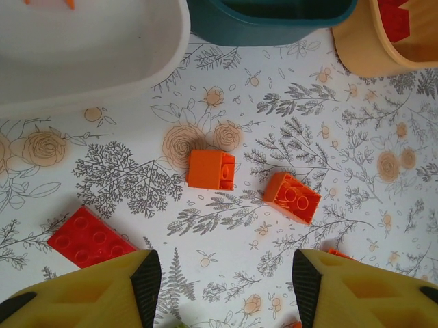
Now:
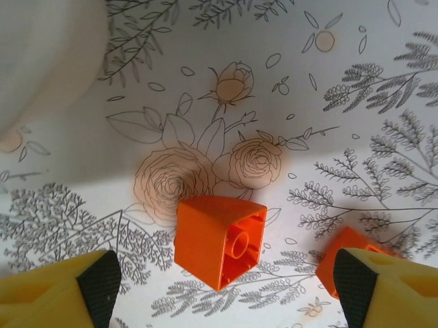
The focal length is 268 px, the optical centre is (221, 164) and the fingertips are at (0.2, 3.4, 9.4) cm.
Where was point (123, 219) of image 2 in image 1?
[154, 166]
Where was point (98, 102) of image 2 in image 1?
[147, 98]
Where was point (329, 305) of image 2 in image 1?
[271, 226]
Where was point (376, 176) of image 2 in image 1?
[285, 148]
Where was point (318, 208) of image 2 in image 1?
[259, 164]
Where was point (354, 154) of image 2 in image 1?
[273, 135]
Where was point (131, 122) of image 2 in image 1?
[163, 110]
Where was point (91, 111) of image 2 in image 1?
[142, 102]
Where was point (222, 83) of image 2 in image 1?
[209, 95]
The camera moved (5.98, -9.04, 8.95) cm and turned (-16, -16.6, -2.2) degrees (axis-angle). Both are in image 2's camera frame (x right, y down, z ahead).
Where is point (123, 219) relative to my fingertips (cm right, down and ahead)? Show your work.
In image 1: (154, 166)
Lens distortion: small
Without the rotation = (154, 166) rotated by (16, 16.6, 2.2) degrees = (234, 89)
Disparity in y = 89 - 219 = -130 px
Pixels from centre = 89 - 164 = -75 px
Depth = (focal length × move down - pixels from centre × move ahead) / disparity = (268 × (-9.04) - (-75) × 8.95) / (-130) = (-2422.72 - (-671.25)) / (-130) = -1751.47 / (-130) = 13.5 cm
Right of the camera = (x - centre x) × depth / focal length = (123 - 221) × 13.5 / 268 = -4.9 cm
Down from the camera = (y - centre y) × depth / focal length = (219 - 164) × 13.5 / 268 = 2.8 cm
From the fingertips = (right, down, depth) - fingertips = (-4.9, 2.8, 13.5) - (0.2, 3.4, 9.4) = (-5.1, -0.6, 4.1) cm
Between the fingers? no
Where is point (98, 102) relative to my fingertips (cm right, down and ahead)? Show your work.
In image 1: (147, 98)
Lens distortion: small
Without the rotation = (147, 98) rotated by (16, 16.6, 2.2) degrees = (227, 13)
Disparity in x = 227 - 98 = 129 px
Pixels from centre = 227 - 221 = 6 px
Depth = (focal length × move right - pixels from centre × move ahead) / disparity = (268 × 5.98 - 6 × 8.95) / 129 = (1602.64 - 53.7) / 129 = 1548.94 / 129 = 12.0 cm
Right of the camera = (x - centre x) × depth / focal length = (98 - 221) × 12.0 / 268 = -5.5 cm
Down from the camera = (y - centre y) × depth / focal length = (102 - 164) × 12.0 / 268 = -2.8 cm
From the fingertips = (right, down, depth) - fingertips = (-5.5, -2.8, 12.0) - (0.2, 3.4, 9.4) = (-5.7, -6.2, 2.6) cm
Between the fingers? no
